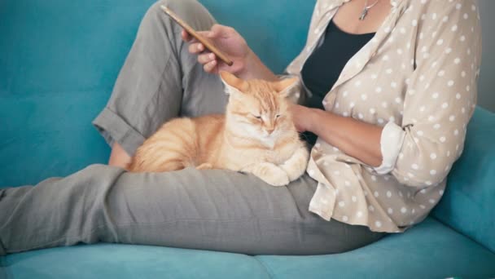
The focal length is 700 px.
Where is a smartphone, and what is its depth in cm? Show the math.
Position in the image: (197, 36)
Opposite edges: (160, 6), (231, 64)
Apparent size = √((231 - 160)² + (64 - 6)²) = 92 px
True size ≈ 15.0 cm
Distance from the camera = focal length · true size / apparent size = 700 · 15.0 / 92 = 114.1 cm
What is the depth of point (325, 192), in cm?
103.1
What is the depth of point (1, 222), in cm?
93.5
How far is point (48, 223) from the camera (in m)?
0.952
